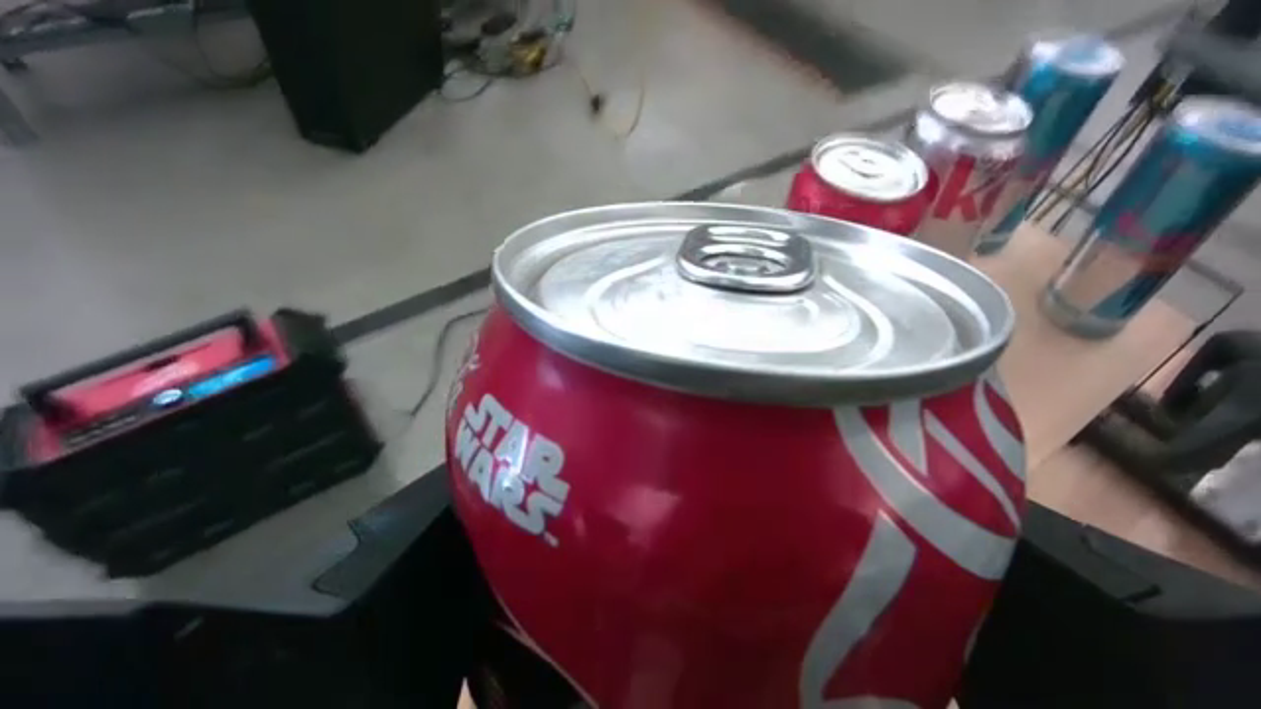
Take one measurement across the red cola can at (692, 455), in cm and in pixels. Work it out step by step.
Actual span: about 6.6 cm
Edge pixels: (448, 455), (1023, 455)
Span in pixels = 1023 - 448 = 575 px
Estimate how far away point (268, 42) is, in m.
2.080
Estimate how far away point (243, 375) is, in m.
1.116
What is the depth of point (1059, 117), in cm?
37.0
